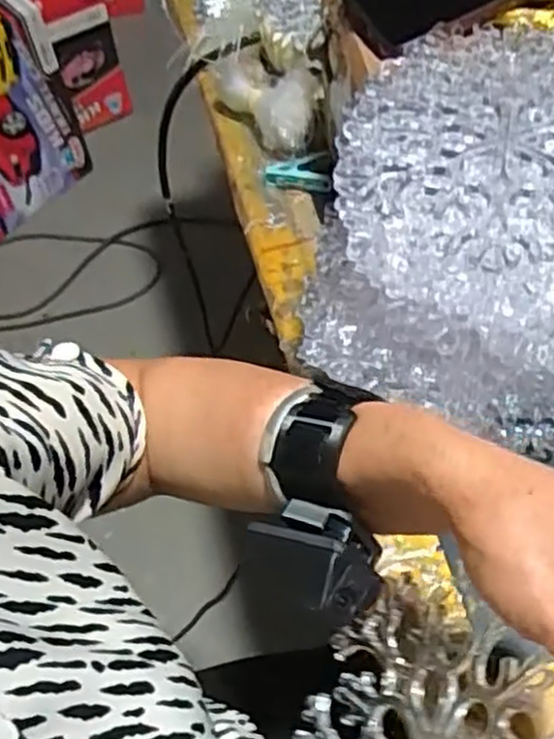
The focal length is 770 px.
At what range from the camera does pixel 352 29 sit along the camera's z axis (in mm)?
518

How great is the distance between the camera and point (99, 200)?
1799 millimetres

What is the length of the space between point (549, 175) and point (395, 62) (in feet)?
0.42

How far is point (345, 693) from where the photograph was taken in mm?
323

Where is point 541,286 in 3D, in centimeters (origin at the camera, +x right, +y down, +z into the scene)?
(12.5, -3.7, 36.7)

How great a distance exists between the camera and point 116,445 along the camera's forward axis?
35.9 cm

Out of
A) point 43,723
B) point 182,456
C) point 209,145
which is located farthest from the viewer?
point 209,145

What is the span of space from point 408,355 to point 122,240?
138.9cm

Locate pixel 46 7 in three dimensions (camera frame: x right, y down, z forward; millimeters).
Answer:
(-466, -719, 1758)

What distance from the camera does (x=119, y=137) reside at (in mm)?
2019

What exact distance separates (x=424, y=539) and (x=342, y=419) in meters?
0.16

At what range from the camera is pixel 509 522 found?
0.757 feet

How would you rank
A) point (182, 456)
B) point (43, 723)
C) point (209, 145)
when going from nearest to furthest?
point (43, 723) → point (182, 456) → point (209, 145)

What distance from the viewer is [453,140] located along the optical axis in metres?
0.41

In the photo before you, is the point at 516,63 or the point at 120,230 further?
the point at 120,230

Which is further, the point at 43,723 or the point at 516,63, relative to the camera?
the point at 516,63

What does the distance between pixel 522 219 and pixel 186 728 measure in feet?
0.90

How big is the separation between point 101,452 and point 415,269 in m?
0.18

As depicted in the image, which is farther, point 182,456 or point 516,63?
point 516,63

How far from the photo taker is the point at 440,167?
39.6 centimetres

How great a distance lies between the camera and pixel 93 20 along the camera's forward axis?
1802mm

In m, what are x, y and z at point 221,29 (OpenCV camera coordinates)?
(-0.048, -0.297, 0.762)

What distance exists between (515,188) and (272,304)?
22.3 cm
